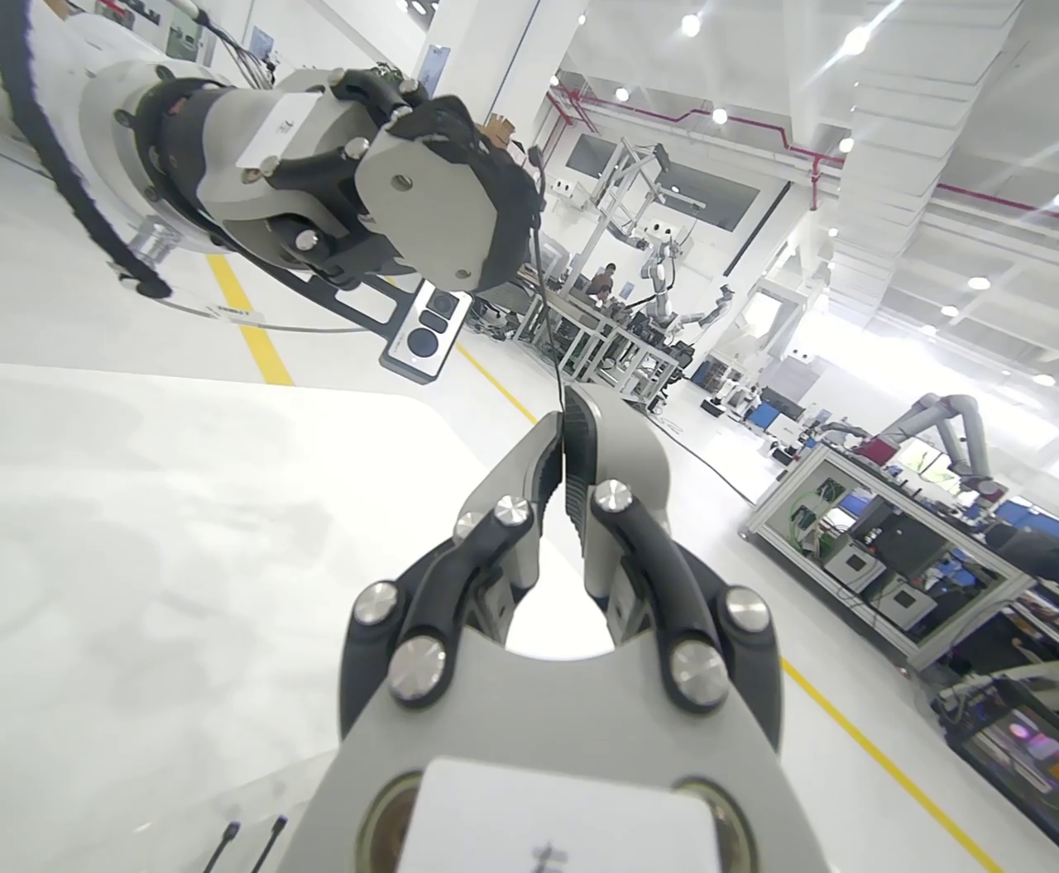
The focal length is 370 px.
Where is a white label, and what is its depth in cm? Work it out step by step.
Pixel: (480, 817)
Edges: (413, 815), (711, 815)
Span in the image = 711 - 413 = 298 px
Real span: about 3.5 cm
Distance from the camera = focal length * real span / span in the image = 370 * 3.5 / 298 = 4.3 cm
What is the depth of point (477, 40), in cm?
388.6
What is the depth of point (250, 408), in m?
0.396
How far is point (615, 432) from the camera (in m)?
0.103
